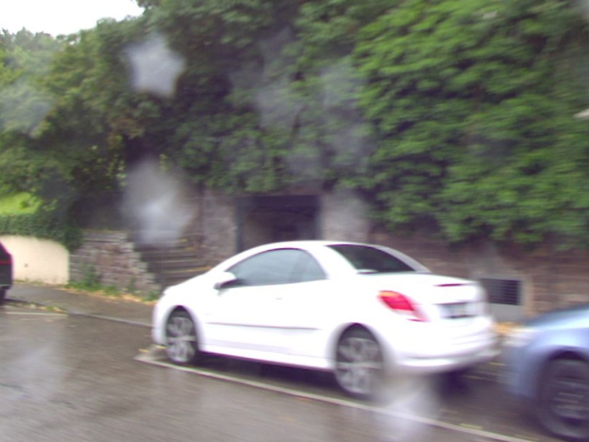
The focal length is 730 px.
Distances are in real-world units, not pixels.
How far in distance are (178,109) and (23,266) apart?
23.0ft

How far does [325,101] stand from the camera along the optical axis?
11.7 m

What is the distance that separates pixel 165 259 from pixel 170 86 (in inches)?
148

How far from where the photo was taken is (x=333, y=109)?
1160cm

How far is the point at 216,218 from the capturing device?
16042 mm

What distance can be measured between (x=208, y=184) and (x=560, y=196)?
771 cm

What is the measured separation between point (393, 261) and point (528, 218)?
3.11 meters

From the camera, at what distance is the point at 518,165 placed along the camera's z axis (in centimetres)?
984

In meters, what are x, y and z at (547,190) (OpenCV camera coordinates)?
(3.42, -0.40, 9.72)

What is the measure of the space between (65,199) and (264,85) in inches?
275

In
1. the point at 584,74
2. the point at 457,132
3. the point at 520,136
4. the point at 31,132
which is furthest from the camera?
the point at 31,132

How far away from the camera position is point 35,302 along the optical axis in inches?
733

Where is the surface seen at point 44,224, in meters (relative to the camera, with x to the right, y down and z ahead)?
(-5.96, 0.07, 18.01)

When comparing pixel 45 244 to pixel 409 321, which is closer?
pixel 409 321

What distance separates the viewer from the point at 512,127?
974 centimetres

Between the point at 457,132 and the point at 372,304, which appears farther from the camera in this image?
the point at 457,132

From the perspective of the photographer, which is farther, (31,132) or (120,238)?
(120,238)

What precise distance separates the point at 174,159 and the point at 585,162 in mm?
8492

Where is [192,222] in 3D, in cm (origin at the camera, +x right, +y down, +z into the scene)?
(-225, 2, 1649)

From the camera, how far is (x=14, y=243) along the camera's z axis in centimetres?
1942

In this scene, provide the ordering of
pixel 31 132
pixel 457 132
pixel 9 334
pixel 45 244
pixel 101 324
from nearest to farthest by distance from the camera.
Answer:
pixel 457 132, pixel 9 334, pixel 101 324, pixel 31 132, pixel 45 244

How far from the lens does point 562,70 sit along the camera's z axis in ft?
30.7

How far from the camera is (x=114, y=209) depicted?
63.9 ft
